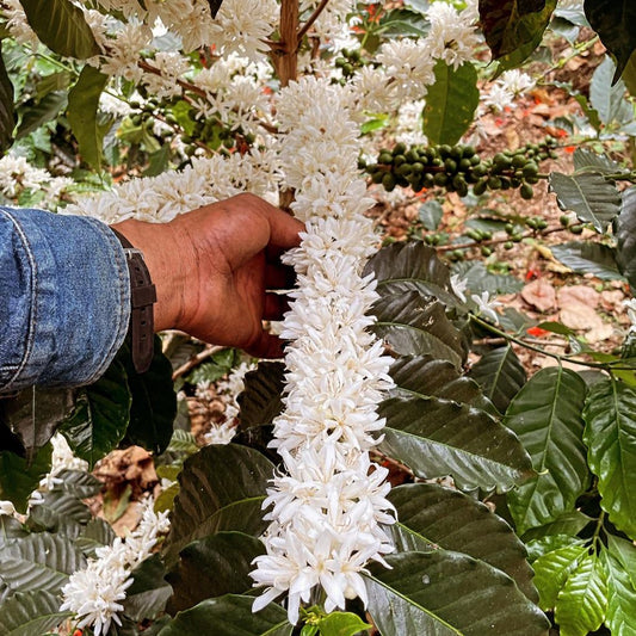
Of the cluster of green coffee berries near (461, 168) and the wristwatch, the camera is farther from the cluster of green coffee berries.
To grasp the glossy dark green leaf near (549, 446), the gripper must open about 59 mm.
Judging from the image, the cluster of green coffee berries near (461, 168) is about 156 mm long.
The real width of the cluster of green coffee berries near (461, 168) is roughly 41 mm.
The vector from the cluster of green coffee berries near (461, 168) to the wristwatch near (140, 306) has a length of 325 mm.
